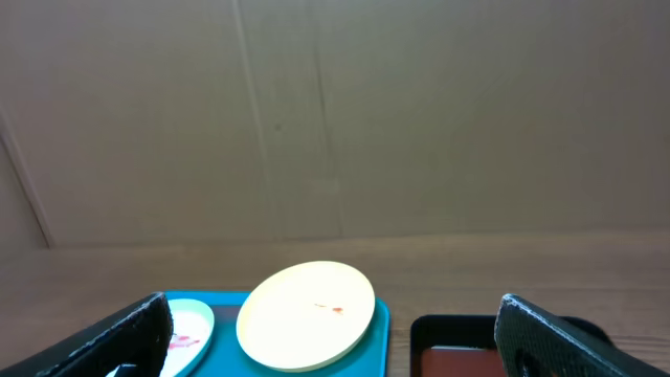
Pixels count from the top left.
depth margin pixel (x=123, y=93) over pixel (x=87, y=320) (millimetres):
157
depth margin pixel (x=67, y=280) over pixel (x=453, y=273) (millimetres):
193
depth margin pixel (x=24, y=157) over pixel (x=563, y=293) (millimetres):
395
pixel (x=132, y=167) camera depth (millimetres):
771
